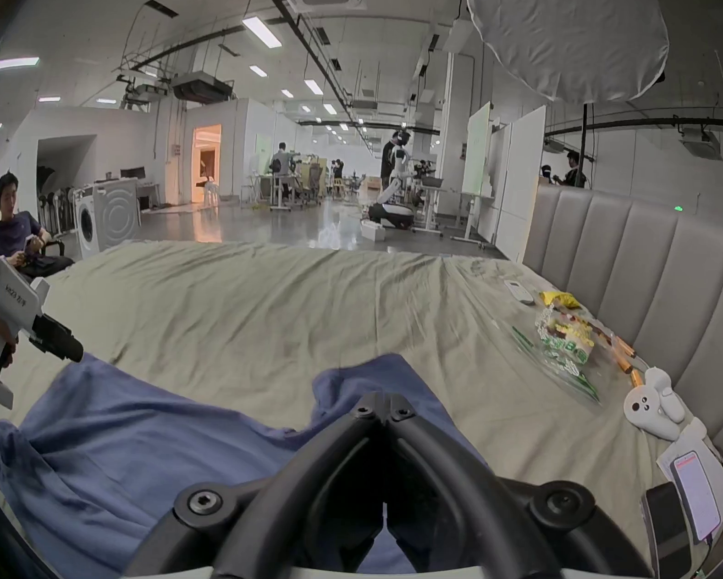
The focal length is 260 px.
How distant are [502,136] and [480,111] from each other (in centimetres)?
71.7

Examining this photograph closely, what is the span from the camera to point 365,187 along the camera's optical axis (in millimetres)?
6548

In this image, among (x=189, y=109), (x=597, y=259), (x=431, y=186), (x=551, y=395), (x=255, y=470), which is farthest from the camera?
(x=189, y=109)

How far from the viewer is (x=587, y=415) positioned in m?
0.259

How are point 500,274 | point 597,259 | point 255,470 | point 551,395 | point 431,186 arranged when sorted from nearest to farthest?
point 255,470, point 551,395, point 597,259, point 500,274, point 431,186

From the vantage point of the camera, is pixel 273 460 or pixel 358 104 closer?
pixel 273 460

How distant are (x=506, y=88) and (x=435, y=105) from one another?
1.985m

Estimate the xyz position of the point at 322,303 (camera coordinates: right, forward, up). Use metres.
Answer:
(-0.085, 0.563, -0.030)

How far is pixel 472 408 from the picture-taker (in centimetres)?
30.8

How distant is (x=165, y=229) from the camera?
3.789m

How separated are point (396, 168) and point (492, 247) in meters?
1.825

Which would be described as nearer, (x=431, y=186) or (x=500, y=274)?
(x=500, y=274)

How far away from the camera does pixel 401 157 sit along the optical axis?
3527 mm

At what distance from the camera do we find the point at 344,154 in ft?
20.958

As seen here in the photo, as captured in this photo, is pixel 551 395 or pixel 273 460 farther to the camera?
pixel 551 395

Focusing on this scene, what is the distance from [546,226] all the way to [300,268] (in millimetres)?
863

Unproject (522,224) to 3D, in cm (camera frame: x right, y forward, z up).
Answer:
(167.2, 231.7, 67.9)

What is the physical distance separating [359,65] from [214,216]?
556.0 centimetres

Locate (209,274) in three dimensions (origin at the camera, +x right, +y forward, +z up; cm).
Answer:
(-43.7, 66.9, 4.1)

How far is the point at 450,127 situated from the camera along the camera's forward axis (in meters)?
4.705

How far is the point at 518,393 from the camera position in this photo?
0.323 m

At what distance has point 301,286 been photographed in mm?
633

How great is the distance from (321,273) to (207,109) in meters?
7.893
